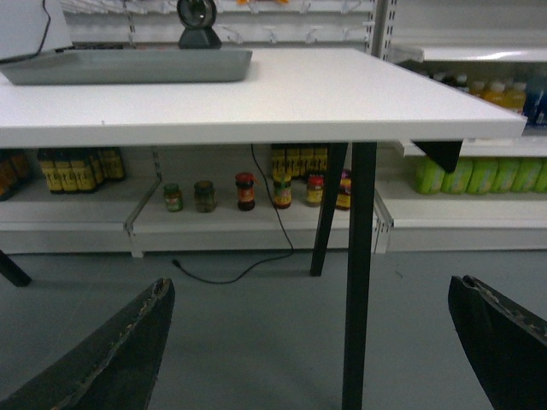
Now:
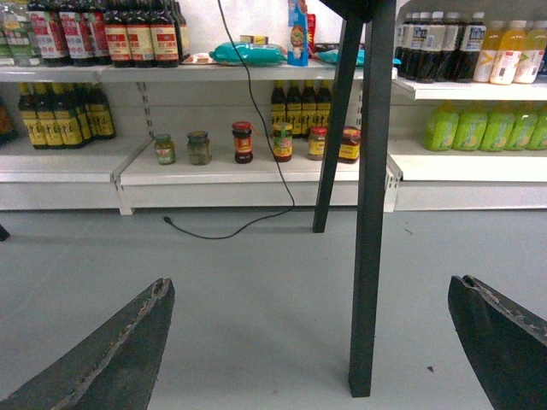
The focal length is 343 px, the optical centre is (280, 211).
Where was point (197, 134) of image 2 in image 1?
[203, 185]
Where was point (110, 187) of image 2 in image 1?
[123, 234]
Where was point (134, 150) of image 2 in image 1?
[144, 195]
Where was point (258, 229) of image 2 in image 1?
[260, 272]
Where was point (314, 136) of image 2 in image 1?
[312, 185]
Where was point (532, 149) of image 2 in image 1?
[515, 191]
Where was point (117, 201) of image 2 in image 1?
[129, 244]
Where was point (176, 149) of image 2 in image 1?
[183, 196]
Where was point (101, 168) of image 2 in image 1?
[115, 217]
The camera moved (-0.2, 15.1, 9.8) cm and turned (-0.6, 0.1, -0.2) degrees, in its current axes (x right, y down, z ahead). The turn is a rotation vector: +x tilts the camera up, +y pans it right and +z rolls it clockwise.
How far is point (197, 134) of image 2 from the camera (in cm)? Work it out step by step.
In image 1: (203, 185)
Lens distortion: small
Corrected for the turn = (203, 185) rotated by (0.6, -0.1, 0.2) degrees = (202, 181)
Disparity in y = 181 - 134 = 47 px
Pixels from centre = 181 - 211 = -30 px
Depth = (focal length * move down - pixels from centre * move ahead) / disparity = (343 * 15.1 - (-30) * 9.8) / 47 = (5179.3 - (-294)) / 47 = 5473.3 / 47 = 116.5 cm
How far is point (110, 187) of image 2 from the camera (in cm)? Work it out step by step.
In image 1: (123, 234)
Lens distortion: small
Corrected for the turn = (123, 234) rotated by (0.6, -0.1, 0.2) degrees = (122, 230)
Disparity in y = 230 - 187 = 43 px
Pixels from centre = 230 - 211 = 19 px
Depth = (focal length * move down - pixels from centre * move ahead) / disparity = (343 * 15.1 - 19 * 9.8) / 43 = (5179.3 - 186.2) / 43 = 4993.1 / 43 = 116.1 cm
